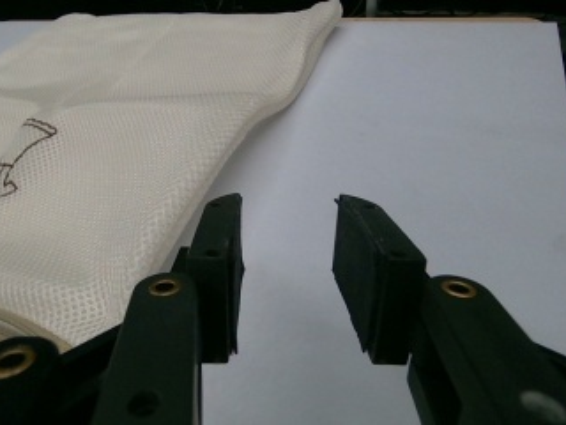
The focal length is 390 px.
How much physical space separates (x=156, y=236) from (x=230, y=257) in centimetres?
12.0

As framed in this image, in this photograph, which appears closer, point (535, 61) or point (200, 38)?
point (535, 61)

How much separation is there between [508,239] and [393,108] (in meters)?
0.126

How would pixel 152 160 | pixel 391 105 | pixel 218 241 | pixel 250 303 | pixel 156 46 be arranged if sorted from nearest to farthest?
1. pixel 218 241
2. pixel 250 303
3. pixel 152 160
4. pixel 391 105
5. pixel 156 46

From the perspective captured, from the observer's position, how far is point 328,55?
1.137ft

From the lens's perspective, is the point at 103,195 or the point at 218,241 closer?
the point at 218,241

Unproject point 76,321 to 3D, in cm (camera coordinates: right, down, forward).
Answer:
(-9.9, 5.2, 17.6)

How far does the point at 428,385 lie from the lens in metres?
0.071

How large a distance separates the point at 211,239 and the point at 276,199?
0.158 m

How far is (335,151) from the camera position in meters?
0.263

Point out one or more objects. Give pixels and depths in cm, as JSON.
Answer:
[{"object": "bag", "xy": [85, 151], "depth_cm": 27.0}]

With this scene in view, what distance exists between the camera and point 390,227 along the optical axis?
0.089 meters

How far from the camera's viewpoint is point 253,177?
10.01 inches

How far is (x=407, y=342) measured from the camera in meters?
0.081

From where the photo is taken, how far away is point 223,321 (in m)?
0.078

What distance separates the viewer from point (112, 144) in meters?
0.267

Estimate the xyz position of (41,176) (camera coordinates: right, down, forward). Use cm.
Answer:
(-17.5, -2.6, 26.4)

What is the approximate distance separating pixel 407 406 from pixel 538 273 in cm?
9.5
